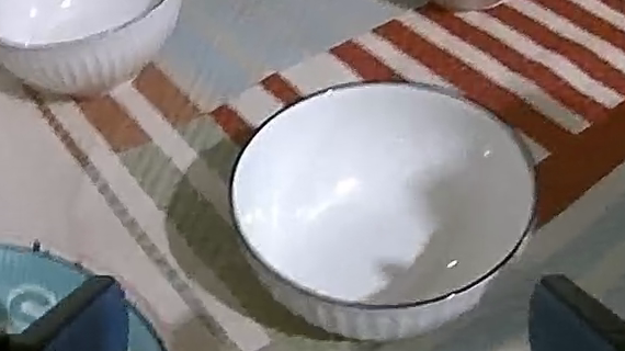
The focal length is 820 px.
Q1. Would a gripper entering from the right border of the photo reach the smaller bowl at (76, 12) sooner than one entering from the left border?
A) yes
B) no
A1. B

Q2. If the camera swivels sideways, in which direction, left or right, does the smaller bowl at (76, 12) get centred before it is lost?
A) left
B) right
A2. A

